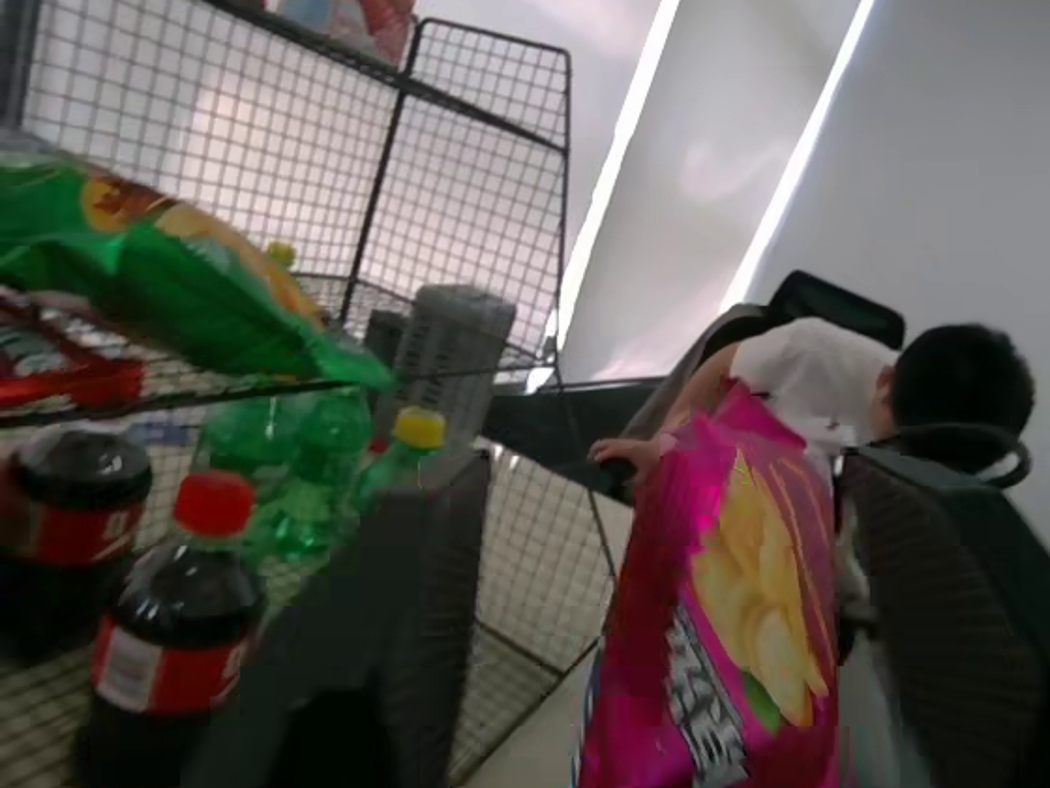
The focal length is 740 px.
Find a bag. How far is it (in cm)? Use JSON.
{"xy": [709, 734], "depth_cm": 9.8}
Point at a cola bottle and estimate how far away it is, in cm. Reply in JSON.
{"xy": [180, 621], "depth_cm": 29.2}
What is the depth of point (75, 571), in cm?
36.0
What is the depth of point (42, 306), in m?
0.208
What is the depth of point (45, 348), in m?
0.201
